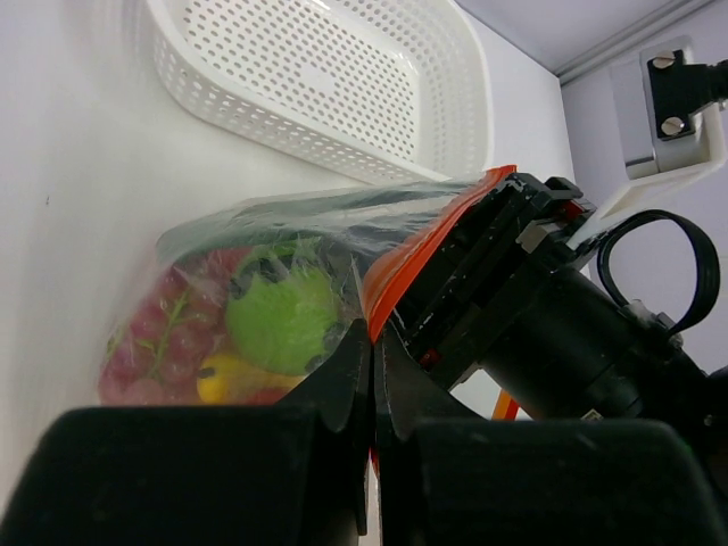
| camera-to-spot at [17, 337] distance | 26.6 centimeters |
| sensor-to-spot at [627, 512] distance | 3.0 centimeters |
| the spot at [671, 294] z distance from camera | 68.5 centimeters |
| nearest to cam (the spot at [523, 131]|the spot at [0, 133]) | the spot at [0, 133] |
